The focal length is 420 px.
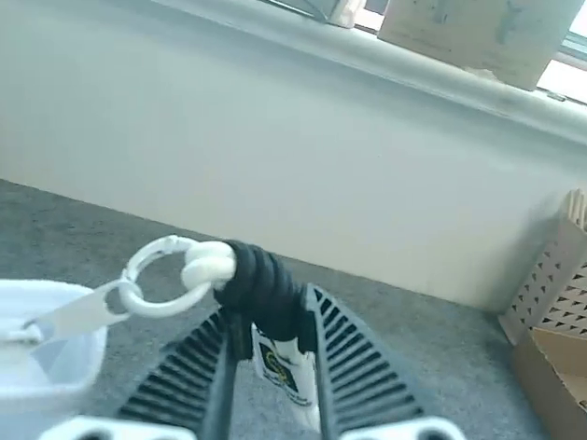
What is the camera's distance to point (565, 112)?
411 mm

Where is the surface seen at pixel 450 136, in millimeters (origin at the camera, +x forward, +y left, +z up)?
(447, -167, 89)

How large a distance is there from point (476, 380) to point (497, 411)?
0.115 feet

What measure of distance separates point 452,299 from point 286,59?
0.362 metres

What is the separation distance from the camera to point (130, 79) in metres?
0.443

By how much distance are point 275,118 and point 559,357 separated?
40.4 cm

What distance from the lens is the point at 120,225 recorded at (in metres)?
0.480

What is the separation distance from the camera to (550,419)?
15.14 inches

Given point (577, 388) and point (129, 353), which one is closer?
point (129, 353)

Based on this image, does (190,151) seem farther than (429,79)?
Yes

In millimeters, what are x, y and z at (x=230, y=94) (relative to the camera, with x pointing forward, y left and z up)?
(443, 66, 132)

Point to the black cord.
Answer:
[260,278]

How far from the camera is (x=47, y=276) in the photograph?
382mm

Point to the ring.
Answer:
(158, 278)

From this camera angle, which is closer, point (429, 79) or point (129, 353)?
point (129, 353)

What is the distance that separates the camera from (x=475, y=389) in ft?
1.334

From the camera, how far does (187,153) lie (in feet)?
1.567

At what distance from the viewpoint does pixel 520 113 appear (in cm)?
41.4

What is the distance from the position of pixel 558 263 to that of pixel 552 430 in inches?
6.65
